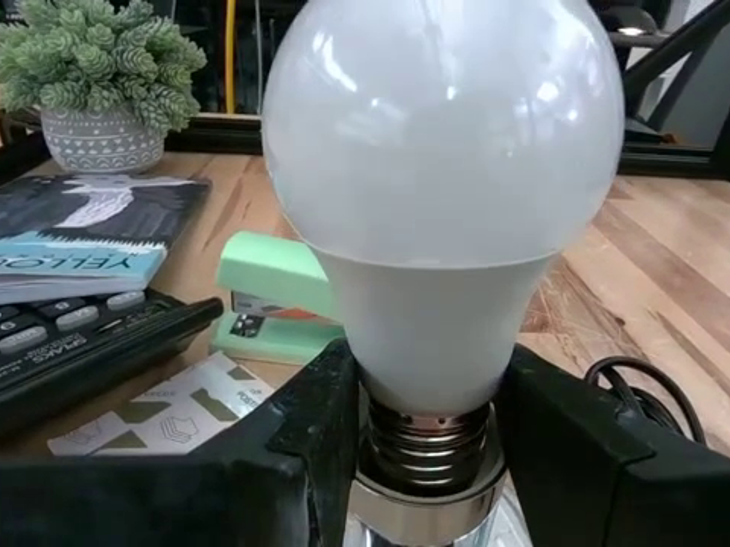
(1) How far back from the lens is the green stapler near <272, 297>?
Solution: 0.217 metres
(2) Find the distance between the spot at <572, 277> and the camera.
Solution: 0.328 metres
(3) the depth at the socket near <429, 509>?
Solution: 0.096 metres
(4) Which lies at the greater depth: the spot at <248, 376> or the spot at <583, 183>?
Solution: the spot at <248, 376>
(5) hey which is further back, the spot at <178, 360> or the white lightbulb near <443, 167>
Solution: the spot at <178, 360>
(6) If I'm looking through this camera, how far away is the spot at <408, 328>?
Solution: 0.079 metres
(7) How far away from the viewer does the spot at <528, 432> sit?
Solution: 0.083 metres
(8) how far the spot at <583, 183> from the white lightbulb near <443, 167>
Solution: 0.021 metres
